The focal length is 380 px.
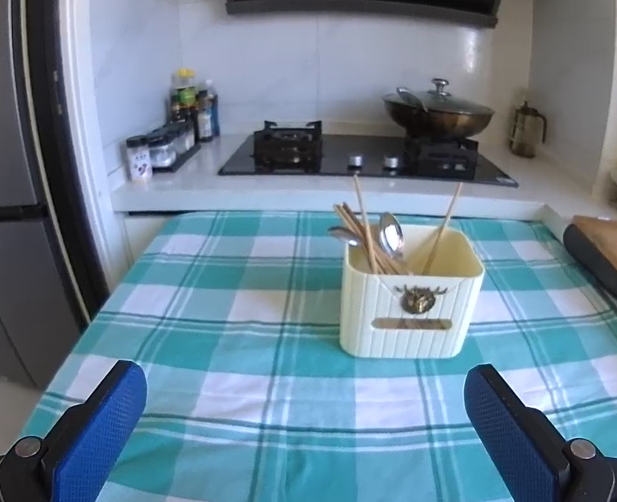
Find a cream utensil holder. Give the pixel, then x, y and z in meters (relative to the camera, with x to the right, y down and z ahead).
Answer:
(410, 309), at (0.113, 0.065, 0.408)

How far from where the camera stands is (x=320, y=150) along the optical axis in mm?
1033

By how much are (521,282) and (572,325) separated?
131 millimetres

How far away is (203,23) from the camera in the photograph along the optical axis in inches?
43.45

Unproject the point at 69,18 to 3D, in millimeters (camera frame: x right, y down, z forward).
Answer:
(-479, -474, 551)

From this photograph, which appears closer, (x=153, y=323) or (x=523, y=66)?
(x=153, y=323)

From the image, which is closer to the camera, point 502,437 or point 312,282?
point 502,437

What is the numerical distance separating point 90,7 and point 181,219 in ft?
1.769

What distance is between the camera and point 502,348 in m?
0.458

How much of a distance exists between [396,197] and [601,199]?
619mm

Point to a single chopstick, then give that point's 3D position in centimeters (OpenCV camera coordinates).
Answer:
(450,209), at (19.4, -5.6, 49.2)

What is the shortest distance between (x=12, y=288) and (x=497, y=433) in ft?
4.150

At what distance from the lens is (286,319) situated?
51.9 cm

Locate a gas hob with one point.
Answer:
(368, 155)

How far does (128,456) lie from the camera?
31.8cm

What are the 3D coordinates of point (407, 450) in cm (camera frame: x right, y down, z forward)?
(10.1, 20.0, 33.8)

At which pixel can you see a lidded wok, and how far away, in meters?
(437,109), 0.847 meters

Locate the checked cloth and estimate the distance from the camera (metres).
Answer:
[282,442], 0.349 metres

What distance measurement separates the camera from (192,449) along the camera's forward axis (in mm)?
335

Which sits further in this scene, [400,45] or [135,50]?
[400,45]

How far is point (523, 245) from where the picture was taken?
2.287ft

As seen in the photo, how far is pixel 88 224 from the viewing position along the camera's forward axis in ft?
2.541
